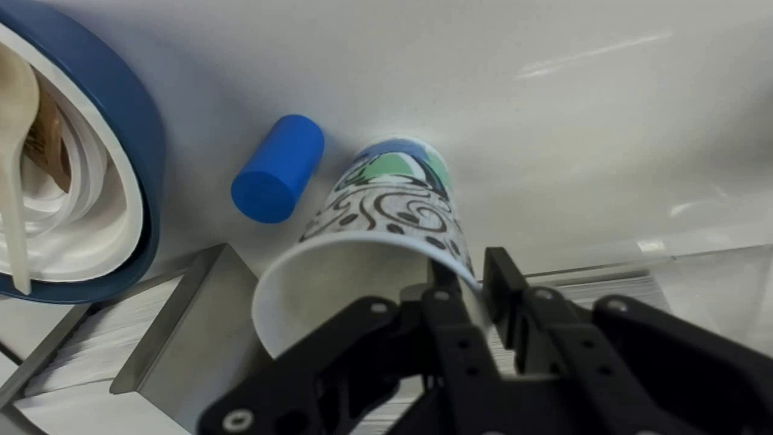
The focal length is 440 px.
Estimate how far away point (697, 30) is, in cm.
19.3
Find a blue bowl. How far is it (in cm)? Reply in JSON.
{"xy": [68, 44], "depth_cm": 18.9}
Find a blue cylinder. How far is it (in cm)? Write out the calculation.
Position in the image: (272, 179)
Opposite edges: (255, 152), (305, 185)
Span in pixels = sqrt((305 - 255)^2 + (185 - 152)^2) = 60 px
Physical span ≈ 2.6 cm
Distance = focal length * physical span / span in pixels = 440 * 2.6 / 60 = 19.1 cm
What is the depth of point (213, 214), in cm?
29.0
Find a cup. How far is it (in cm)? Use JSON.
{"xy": [369, 269], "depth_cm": 20.9}
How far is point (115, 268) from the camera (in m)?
0.243
